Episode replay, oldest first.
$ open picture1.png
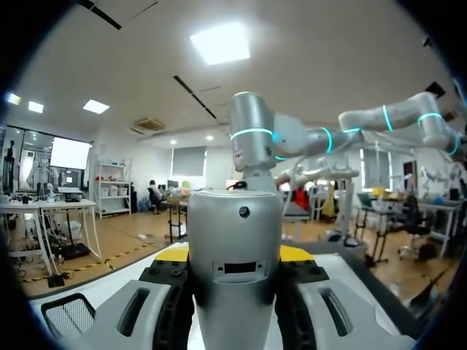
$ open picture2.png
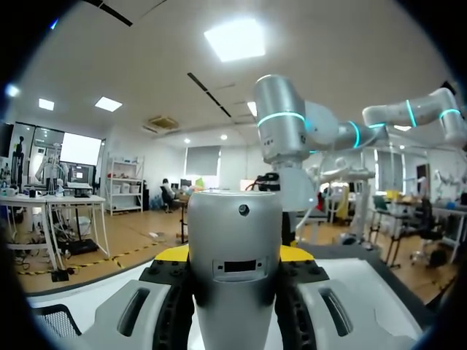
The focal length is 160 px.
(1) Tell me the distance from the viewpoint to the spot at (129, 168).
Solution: 4.02 m.
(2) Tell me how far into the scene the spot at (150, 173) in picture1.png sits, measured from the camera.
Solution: 4.90 m.
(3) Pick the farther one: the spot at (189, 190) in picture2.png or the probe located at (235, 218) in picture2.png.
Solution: The spot at (189, 190) in picture2.png.
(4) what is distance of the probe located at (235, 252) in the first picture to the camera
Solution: 0.07 m.
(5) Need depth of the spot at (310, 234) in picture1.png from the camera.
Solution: 2.73 m.
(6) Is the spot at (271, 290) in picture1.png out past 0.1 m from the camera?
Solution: No.
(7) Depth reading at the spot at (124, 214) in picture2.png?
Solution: 3.26 m.
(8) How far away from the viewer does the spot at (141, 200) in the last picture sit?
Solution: 4.11 m.
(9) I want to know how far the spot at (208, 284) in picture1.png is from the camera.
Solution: 0.07 m.
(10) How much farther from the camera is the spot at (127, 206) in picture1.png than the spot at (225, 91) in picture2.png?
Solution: 1.53 m.
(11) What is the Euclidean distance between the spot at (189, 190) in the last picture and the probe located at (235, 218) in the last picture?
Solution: 2.20 m.
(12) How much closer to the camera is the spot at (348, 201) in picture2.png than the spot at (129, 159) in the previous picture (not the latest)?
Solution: 0.85 m.
